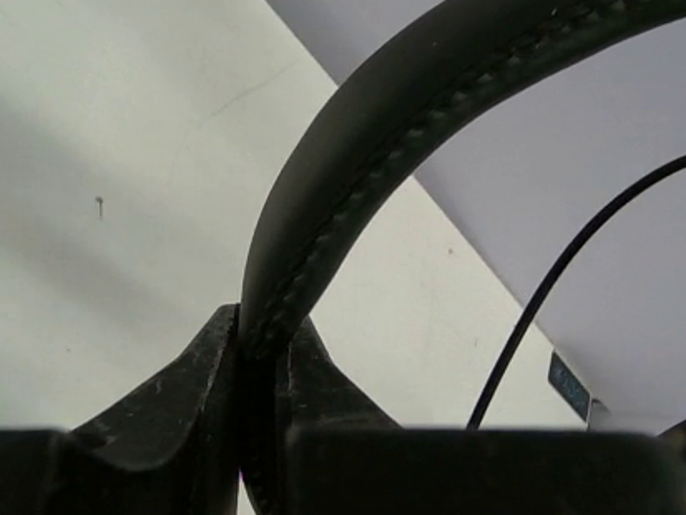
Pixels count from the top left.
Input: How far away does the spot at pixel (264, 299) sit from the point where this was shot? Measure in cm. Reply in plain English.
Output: Maybe 10.6 centimeters.
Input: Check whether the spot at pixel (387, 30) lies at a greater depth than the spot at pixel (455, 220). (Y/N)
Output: N
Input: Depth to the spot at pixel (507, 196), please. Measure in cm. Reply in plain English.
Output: The spot at pixel (507, 196) sits about 49.3 centimeters away.
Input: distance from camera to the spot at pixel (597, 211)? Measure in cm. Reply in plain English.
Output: Roughly 47.9 centimeters from the viewpoint.
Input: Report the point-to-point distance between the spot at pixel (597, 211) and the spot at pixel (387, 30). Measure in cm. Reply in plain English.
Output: That's roughly 20.4 centimeters.
